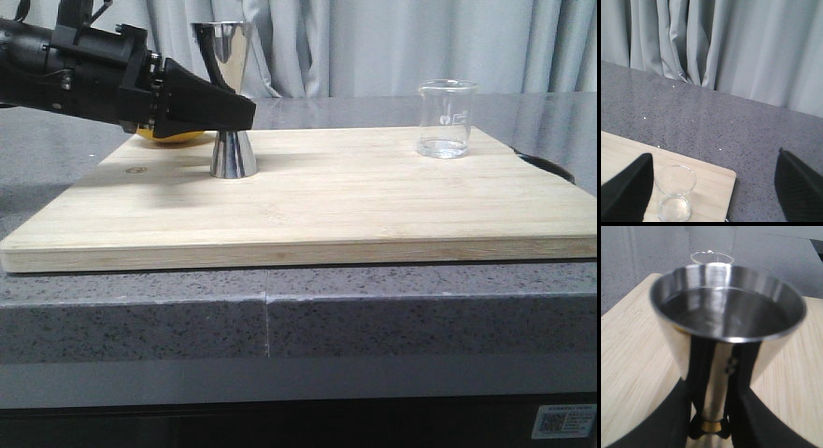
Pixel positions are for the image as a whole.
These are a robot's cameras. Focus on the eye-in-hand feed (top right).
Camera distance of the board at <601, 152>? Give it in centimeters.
Estimated at 38.2 cm.
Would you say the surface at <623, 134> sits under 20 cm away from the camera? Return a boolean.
False
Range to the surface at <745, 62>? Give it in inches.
About 25.5 in from the camera.
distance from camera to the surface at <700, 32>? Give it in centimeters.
Its depth is about 60.8 cm.
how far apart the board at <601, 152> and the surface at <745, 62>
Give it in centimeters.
The distance is about 43.8 cm.
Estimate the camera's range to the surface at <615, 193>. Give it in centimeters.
It's 7.8 cm away.
